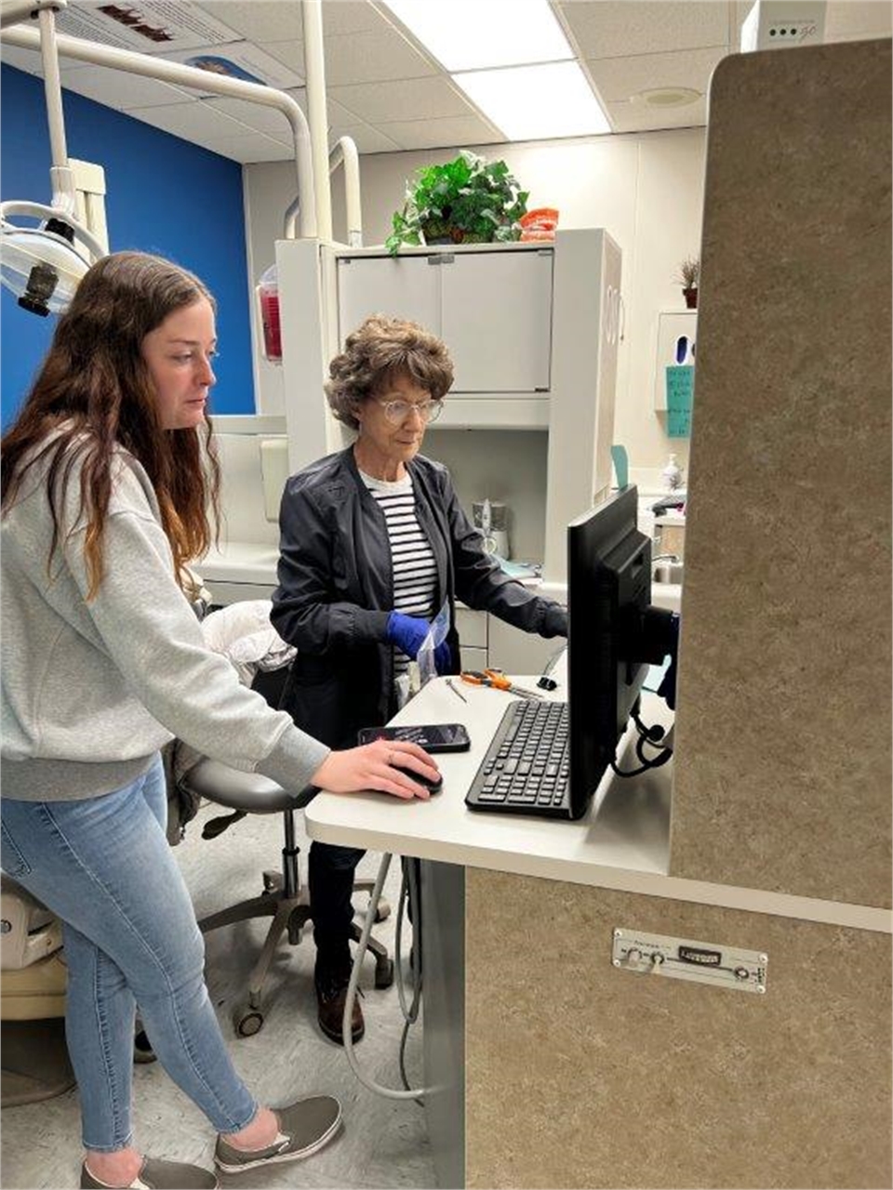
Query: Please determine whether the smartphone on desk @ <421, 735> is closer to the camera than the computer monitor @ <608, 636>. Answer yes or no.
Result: no
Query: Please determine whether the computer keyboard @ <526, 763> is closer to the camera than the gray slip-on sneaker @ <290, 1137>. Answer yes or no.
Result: yes
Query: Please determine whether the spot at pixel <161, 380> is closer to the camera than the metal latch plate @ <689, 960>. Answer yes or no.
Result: no
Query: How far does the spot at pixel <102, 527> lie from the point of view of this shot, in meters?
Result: about 1.385m
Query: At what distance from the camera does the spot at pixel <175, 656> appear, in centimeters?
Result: about 141.5cm
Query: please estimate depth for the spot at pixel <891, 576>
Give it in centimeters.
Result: about 108.7cm
